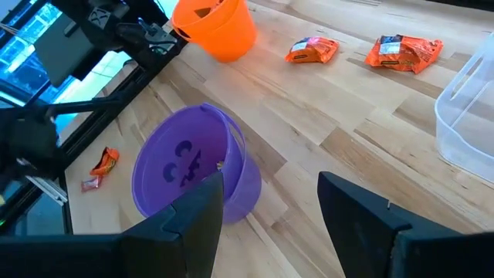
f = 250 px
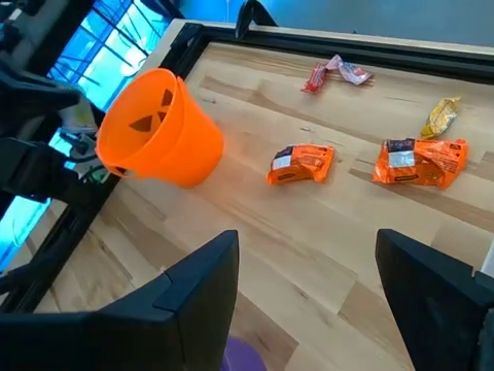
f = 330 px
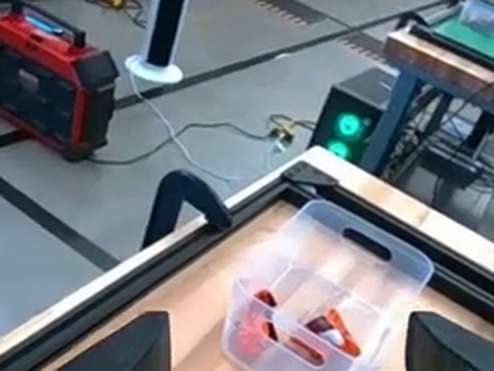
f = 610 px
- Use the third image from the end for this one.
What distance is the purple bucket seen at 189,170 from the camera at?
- 39 cm
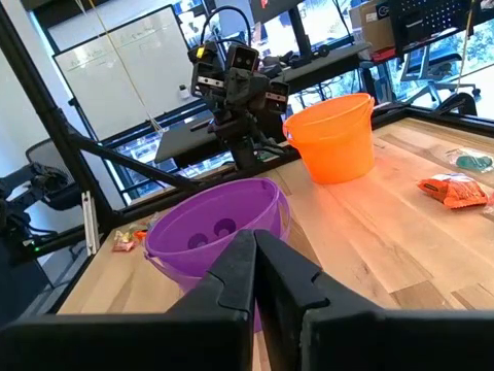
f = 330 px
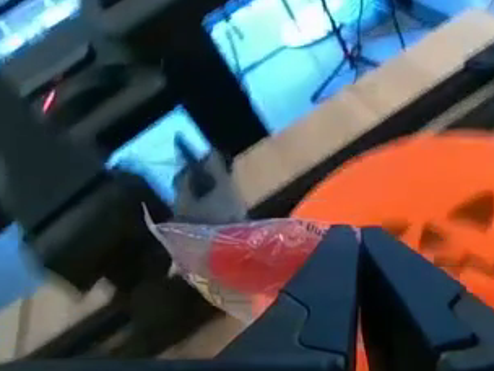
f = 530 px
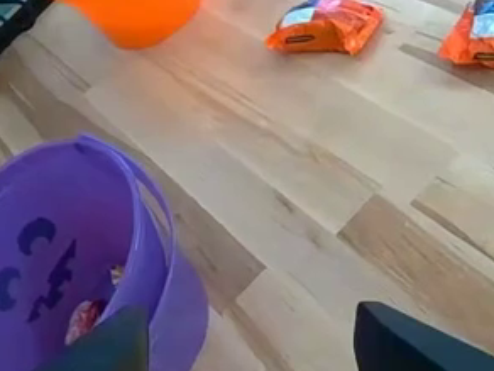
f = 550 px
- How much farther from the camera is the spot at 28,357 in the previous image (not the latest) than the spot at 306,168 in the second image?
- 11 cm
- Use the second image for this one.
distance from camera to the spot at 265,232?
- 40 cm
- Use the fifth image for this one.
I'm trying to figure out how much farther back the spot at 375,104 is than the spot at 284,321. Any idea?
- 45 cm
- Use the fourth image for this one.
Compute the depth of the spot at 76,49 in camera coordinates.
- 316 cm
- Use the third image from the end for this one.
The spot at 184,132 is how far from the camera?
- 131 cm
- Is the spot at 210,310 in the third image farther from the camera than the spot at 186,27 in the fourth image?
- No
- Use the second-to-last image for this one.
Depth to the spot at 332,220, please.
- 29 cm
